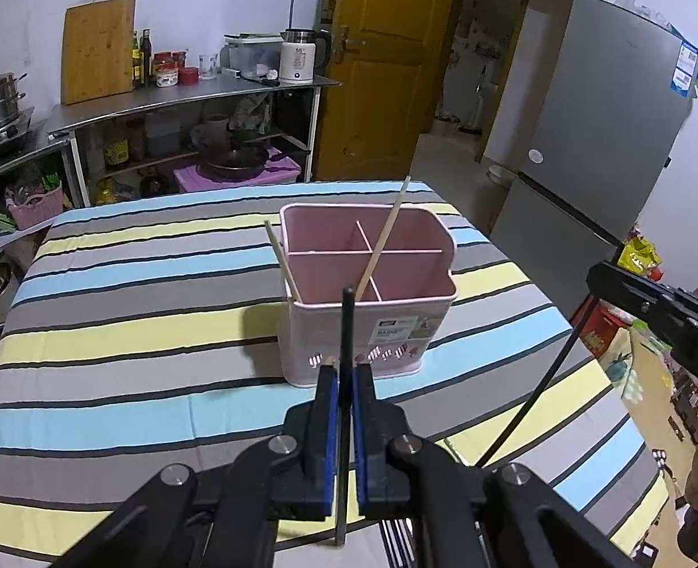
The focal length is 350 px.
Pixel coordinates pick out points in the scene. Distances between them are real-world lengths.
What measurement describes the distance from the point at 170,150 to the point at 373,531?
1.581 m

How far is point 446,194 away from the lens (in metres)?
2.299

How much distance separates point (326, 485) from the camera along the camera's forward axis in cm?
7.1

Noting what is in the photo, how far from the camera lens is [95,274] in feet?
1.186

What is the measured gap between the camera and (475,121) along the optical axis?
3.477m

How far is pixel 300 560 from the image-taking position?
0.664 feet

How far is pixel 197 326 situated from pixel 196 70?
1365 mm

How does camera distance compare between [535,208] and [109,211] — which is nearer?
[109,211]

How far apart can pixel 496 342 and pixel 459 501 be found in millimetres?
369

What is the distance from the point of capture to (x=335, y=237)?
322 millimetres

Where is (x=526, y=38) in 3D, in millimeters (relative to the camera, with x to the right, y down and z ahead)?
(1481, -2020, 2083)

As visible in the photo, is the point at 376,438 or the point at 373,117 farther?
the point at 373,117

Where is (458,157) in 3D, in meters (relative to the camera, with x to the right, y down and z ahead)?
(1.004, -1.160, 2.957)

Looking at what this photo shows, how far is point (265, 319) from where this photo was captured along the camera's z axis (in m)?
0.371

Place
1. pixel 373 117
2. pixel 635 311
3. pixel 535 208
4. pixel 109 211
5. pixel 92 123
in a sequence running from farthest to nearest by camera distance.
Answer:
pixel 373 117
pixel 535 208
pixel 92 123
pixel 109 211
pixel 635 311

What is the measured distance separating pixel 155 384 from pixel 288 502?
0.923ft

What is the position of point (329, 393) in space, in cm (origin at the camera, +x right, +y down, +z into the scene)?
(-0.6, 3.2, 10.1)

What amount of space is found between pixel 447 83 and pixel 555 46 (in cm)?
140.4

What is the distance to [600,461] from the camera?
0.930 feet

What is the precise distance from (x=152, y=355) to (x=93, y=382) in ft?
0.233

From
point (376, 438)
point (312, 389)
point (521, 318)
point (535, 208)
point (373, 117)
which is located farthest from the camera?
point (373, 117)

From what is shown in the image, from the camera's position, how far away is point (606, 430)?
0.313 m

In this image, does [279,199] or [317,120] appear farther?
[317,120]
